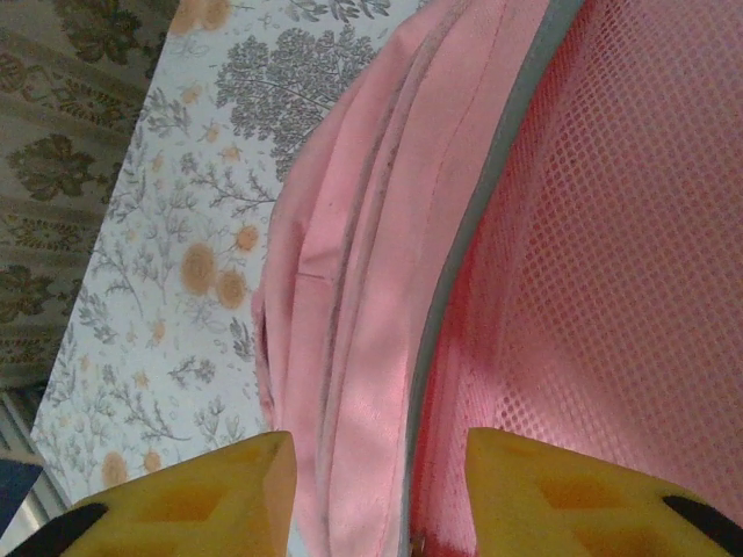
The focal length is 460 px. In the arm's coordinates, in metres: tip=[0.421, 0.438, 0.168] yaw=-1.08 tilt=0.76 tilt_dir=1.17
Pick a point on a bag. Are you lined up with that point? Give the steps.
Bag: pixel (372, 232)
Going straight down, the gripper lands at: (432, 427)
Offset right in the picture ≈ -0.027 m
Offset up in the picture ≈ 0.058 m
Picture right, in the arm's axes = (cos(yaw), sin(yaw)) = (cos(-1.08), sin(-1.08)) = (0.471, -0.882)
Picture up, in the arm's axes = (-sin(yaw), cos(yaw)) = (0.882, 0.471)
Move = offset right * picture right + offset up * picture up = -0.027 * (0.471, -0.882) + 0.058 * (0.882, 0.471) = (0.038, 0.051) m
New position = tip + move = (0.421, 0.438) + (0.038, 0.051) = (0.459, 0.489) m
Distance to move = sqrt(0.038^2 + 0.051^2) = 0.064 m
Lined up (within 0.02 m)? 0.064 >= 0.02, so no
